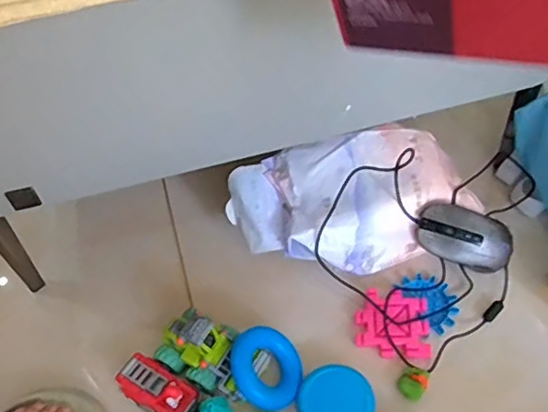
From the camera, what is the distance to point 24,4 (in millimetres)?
377

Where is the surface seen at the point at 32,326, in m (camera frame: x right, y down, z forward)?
(-0.281, 0.141, 0.656)

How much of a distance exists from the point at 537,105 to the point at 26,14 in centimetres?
54.7

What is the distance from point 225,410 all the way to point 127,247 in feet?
0.863

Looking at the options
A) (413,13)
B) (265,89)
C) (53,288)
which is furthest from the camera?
(53,288)

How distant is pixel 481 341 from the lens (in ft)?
2.039

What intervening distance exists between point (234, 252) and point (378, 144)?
0.721 feet

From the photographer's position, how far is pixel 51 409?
1.901 ft

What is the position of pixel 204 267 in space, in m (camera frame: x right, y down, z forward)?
(-0.086, 0.075, 0.696)

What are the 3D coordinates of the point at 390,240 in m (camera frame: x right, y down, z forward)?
(0.132, 0.039, 0.639)

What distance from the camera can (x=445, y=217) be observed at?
25.31 inches

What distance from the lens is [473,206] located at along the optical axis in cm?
66.8

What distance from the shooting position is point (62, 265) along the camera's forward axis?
0.712 m

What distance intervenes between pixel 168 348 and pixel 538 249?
0.450 m

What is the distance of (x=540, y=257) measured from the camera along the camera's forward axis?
2.209 ft

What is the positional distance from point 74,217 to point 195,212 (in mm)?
160

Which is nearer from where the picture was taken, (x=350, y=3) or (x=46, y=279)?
(x=350, y=3)

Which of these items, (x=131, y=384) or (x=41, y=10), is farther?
(x=131, y=384)

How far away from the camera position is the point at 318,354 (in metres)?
0.623

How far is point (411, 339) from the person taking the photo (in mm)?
611

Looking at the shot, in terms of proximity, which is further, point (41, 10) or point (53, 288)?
point (53, 288)

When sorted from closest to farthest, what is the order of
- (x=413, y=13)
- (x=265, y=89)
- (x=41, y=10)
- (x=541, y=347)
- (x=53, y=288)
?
(x=413, y=13) → (x=41, y=10) → (x=265, y=89) → (x=541, y=347) → (x=53, y=288)

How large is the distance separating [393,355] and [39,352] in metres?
0.394
